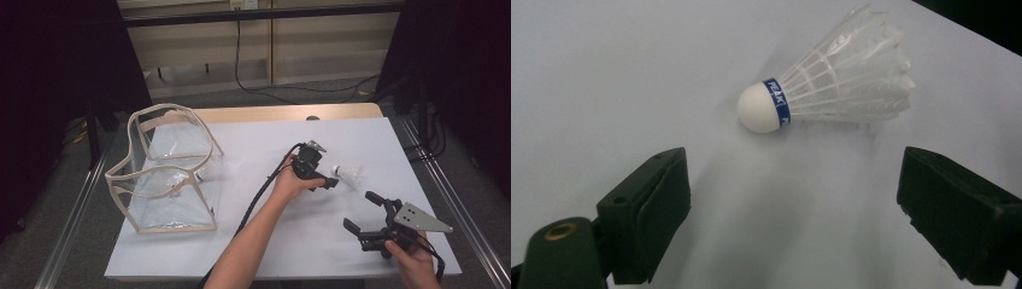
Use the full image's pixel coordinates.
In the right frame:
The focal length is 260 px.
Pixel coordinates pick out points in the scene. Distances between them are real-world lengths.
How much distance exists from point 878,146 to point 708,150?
10.2 centimetres

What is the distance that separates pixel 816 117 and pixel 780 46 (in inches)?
2.83

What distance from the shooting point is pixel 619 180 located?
0.116 meters

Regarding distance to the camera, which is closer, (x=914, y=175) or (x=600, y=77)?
(x=914, y=175)

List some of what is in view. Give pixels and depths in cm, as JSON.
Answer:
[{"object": "shuttlecock", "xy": [830, 90], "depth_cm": 12.5}]

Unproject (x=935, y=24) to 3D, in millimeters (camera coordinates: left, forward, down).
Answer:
(-161, 247, -115)

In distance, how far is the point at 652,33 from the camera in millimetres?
161

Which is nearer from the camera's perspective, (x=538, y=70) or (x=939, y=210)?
(x=939, y=210)

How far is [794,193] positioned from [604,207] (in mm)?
89

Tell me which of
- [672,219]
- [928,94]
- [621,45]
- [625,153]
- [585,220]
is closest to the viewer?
[585,220]

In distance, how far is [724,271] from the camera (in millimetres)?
108

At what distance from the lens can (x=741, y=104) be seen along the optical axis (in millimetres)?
131

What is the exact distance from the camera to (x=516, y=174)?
107mm

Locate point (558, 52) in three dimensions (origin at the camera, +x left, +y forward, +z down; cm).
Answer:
(11.2, 14.0, -5.0)

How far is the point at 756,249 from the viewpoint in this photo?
0.377 feet

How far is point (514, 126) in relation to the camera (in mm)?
116

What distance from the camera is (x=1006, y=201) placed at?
58 mm

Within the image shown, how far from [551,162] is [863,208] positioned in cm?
14.9
